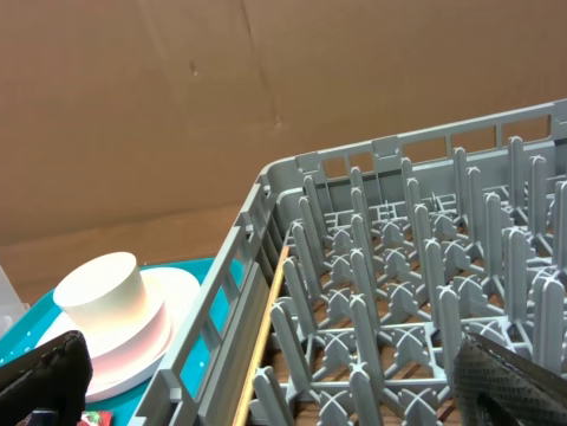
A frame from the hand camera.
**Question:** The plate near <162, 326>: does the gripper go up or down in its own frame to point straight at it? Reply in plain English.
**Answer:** For pointing at the plate near <162, 326>, the required vertical shift in the tool frame is down.

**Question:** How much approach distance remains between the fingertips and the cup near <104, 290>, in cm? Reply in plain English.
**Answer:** The axial distance from the jaws to the cup near <104, 290> is 20.1 centimeters.

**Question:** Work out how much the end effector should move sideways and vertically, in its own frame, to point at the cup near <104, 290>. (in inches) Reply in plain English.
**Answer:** The sideways and vertical offset from the gripper's axis to the cup near <104, 290> is 5.7 inches to the left and 5.1 inches down.

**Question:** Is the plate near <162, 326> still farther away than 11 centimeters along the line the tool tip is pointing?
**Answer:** Yes

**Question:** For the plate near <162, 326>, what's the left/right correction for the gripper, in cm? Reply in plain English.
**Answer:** Seen from the wrist camera, the plate near <162, 326> is offset from the fingertips by 10.5 centimeters to the left.

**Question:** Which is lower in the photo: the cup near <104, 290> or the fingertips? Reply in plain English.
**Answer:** The fingertips are lower in the photo.

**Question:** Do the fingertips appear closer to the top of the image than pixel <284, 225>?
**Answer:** No.

